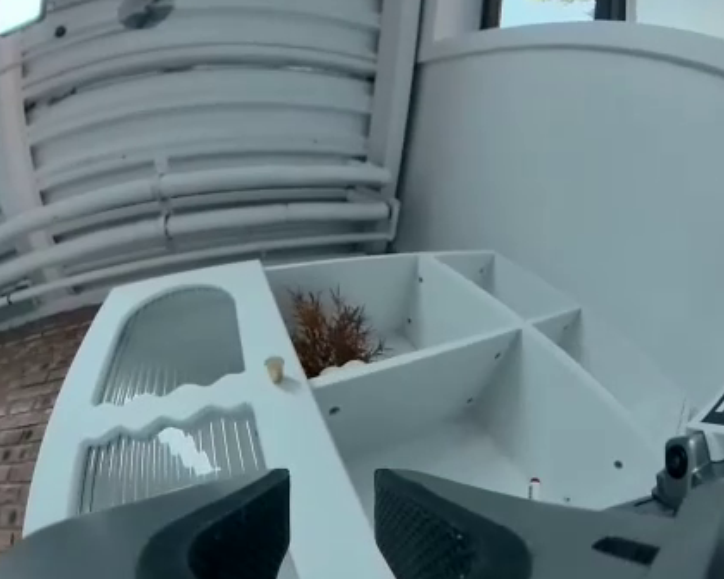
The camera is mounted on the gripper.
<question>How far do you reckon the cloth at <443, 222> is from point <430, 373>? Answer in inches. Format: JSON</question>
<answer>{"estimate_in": null}</answer>
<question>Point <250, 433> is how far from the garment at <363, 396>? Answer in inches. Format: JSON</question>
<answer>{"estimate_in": null}</answer>
